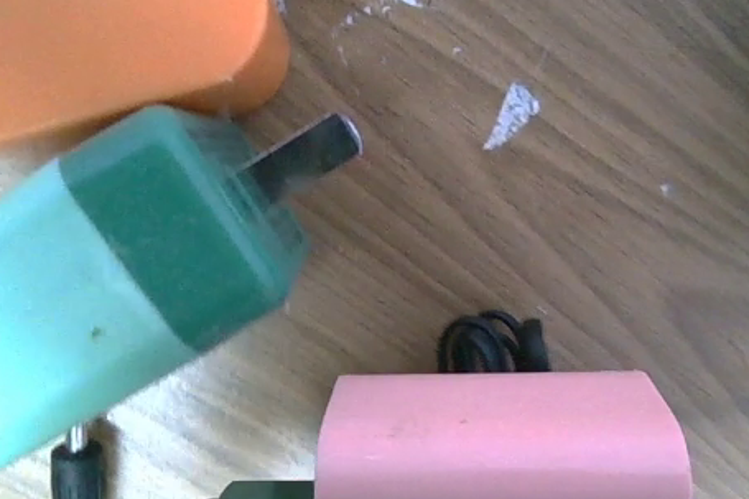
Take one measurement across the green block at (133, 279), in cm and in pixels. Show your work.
True size ≈ 2.6 cm
Endpoints: (62, 157), (183, 365)
Size in pixels = sqrt((183 - 62)^2 + (365 - 157)^2) = 241 px
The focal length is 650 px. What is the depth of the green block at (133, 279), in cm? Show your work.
Distance from the camera = focal length * true size / size in pixels = 650 * 2.6 / 241 = 7.0 cm
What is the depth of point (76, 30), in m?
0.072
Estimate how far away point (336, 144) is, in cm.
8.2
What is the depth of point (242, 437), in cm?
11.9
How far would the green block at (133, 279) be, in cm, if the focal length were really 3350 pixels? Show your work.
Distance from the camera = focal length * true size / size in pixels = 3350 * 2.6 / 241 = 36.1 cm
